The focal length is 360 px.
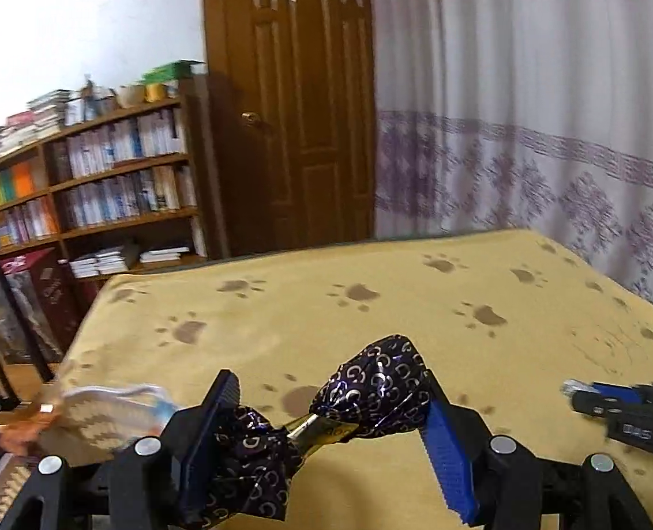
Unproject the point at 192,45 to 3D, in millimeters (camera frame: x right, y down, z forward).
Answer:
(-645, -1088, 1414)

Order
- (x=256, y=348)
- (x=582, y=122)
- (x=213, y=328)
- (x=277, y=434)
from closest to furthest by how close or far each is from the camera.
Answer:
(x=277, y=434) → (x=256, y=348) → (x=213, y=328) → (x=582, y=122)

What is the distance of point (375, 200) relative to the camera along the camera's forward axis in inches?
65.97

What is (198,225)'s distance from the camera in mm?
1587

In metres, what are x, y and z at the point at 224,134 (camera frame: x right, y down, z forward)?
(-0.497, -0.649, 1.622)

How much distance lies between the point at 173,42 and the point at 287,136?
78.6 centimetres

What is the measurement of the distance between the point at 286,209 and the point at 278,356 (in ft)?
4.99

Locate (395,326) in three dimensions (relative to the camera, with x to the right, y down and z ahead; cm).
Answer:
(7.9, 6.9, 39.6)

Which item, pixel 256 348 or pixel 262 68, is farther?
pixel 262 68

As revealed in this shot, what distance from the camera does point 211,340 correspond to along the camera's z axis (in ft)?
1.23

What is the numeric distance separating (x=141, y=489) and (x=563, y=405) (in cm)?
34.7

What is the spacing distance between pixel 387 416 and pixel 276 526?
17.4 cm

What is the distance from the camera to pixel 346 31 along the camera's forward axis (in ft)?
4.85

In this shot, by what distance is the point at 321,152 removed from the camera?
1.73m

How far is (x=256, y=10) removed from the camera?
1379 mm

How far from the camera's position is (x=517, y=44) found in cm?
73.2

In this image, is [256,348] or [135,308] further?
[135,308]

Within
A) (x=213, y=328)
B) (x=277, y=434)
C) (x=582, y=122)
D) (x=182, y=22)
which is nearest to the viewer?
(x=277, y=434)

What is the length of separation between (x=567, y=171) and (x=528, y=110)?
216mm

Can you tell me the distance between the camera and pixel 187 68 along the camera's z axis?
136.1cm

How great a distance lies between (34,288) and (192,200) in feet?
2.96

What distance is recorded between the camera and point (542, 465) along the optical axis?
59 mm

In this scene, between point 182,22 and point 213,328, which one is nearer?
point 213,328
